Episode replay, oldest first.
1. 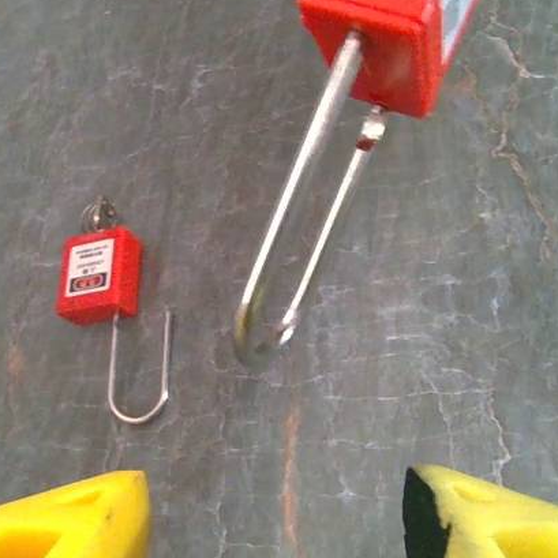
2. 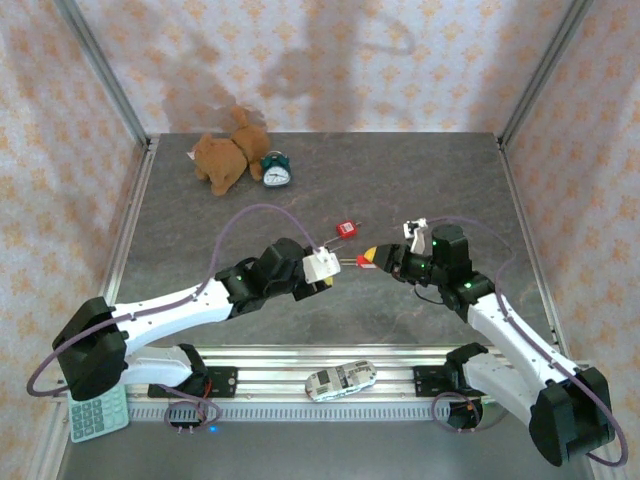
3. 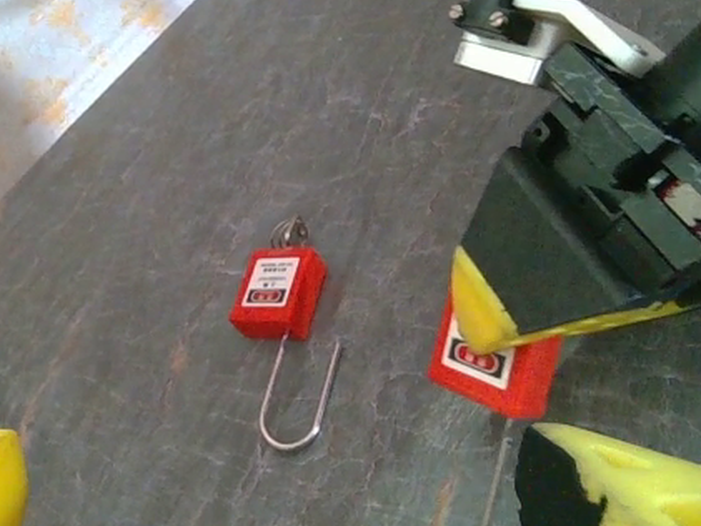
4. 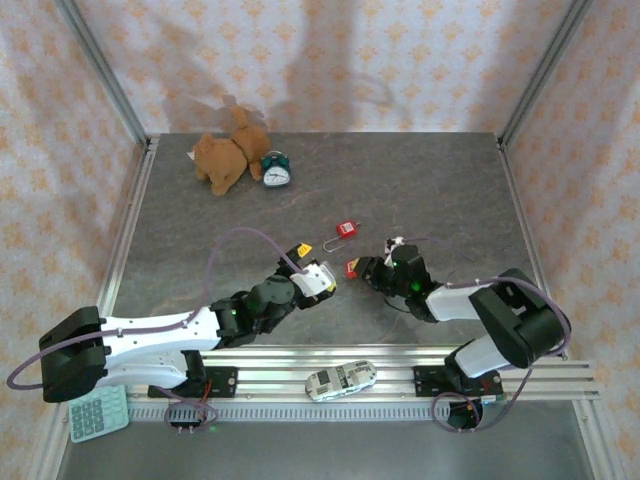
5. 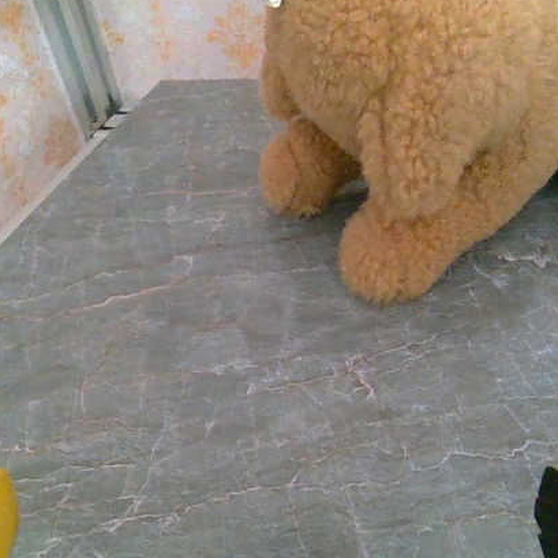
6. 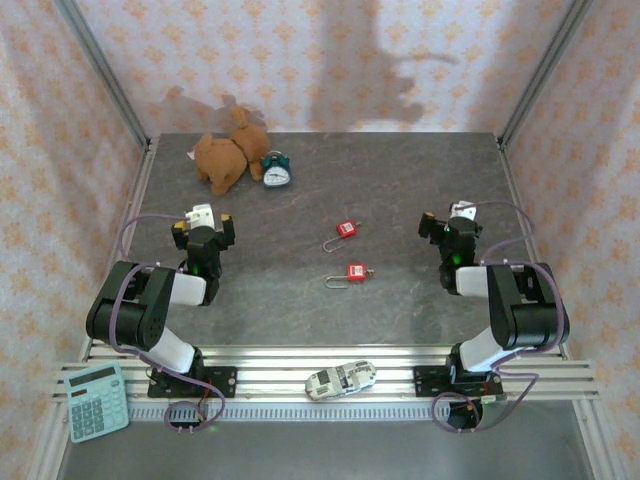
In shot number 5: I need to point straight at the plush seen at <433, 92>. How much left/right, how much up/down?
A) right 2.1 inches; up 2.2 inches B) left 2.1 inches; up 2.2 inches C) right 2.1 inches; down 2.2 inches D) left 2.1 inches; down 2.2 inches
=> A
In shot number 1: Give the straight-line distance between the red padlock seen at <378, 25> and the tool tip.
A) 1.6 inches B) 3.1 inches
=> B
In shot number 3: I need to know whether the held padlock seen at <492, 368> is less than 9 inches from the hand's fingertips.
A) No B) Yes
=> B
